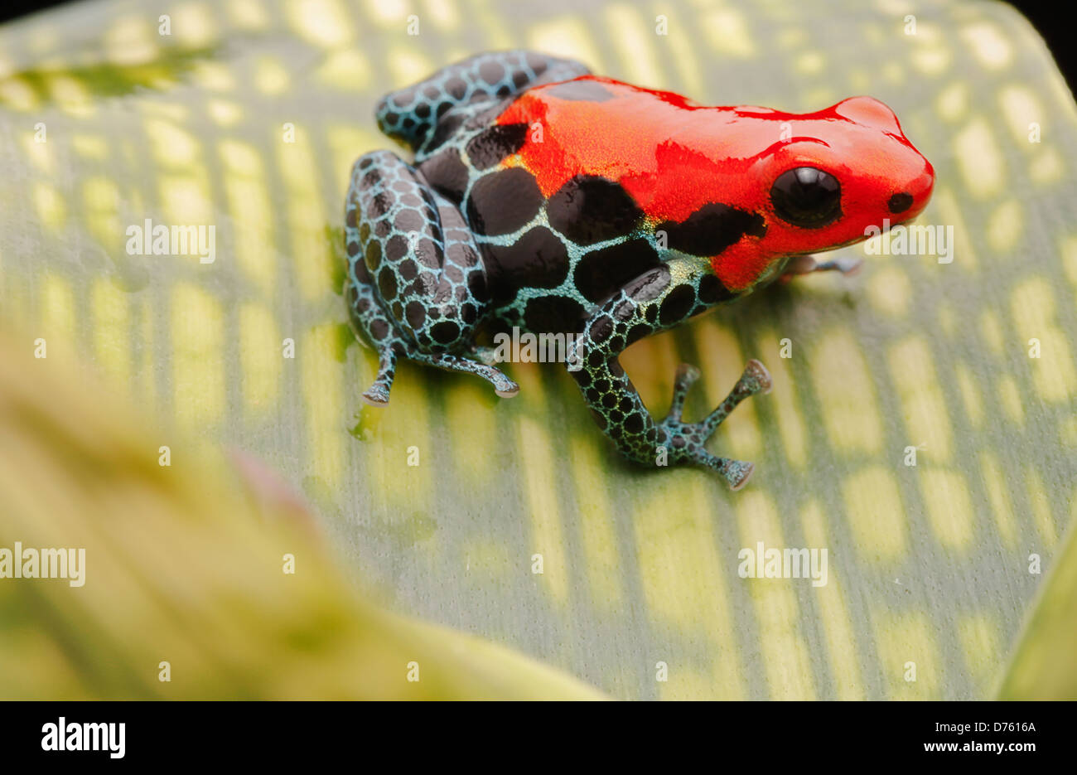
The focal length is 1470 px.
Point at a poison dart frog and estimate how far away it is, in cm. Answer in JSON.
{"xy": [603, 223], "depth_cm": 4.4}
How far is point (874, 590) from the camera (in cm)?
4.2
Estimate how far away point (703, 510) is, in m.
0.04
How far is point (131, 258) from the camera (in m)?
0.04
